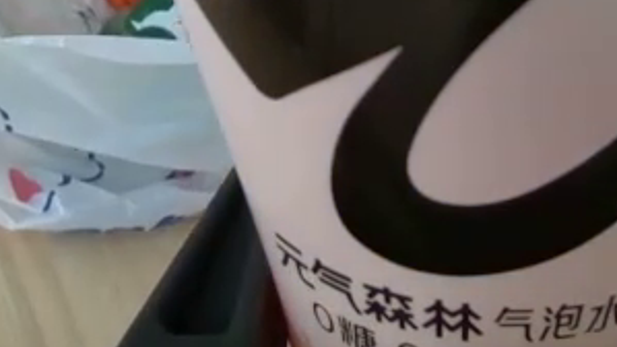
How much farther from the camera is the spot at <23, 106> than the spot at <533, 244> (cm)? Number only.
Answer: 17.9
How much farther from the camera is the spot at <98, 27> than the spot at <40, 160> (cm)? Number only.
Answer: 10.9
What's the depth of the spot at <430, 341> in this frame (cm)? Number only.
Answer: 7.3
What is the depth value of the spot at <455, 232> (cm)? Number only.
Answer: 6.2
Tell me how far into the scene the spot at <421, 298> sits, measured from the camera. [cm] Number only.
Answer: 6.9
